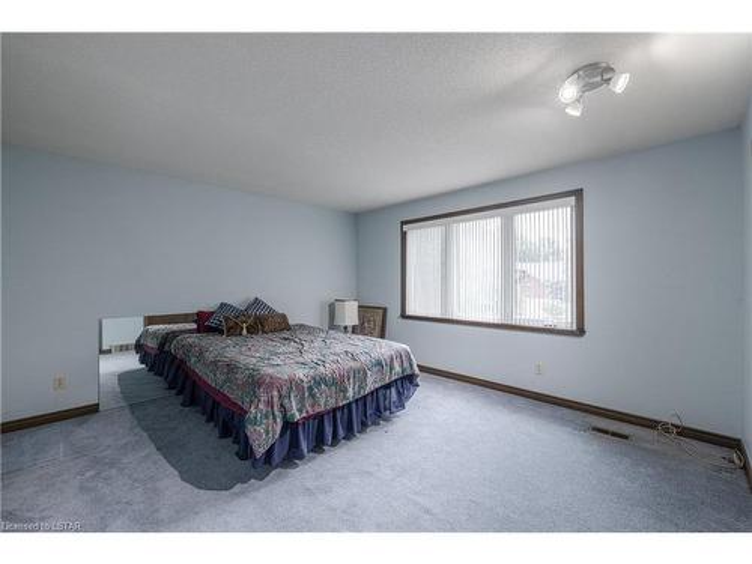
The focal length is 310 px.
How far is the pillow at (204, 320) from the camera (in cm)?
360.6
